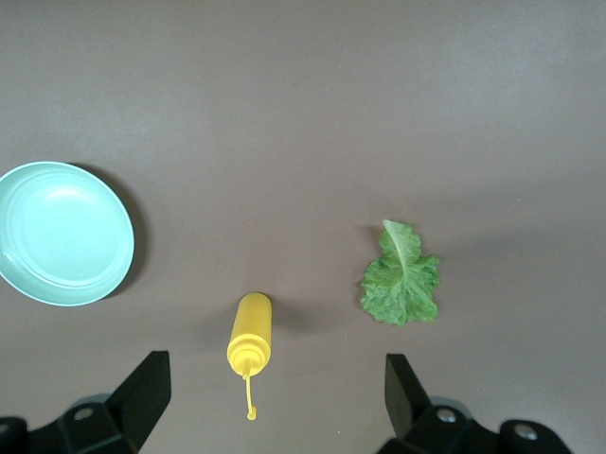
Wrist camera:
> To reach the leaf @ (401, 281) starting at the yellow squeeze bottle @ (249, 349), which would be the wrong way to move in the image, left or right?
left
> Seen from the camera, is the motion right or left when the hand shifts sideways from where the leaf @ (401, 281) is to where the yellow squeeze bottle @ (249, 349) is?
left
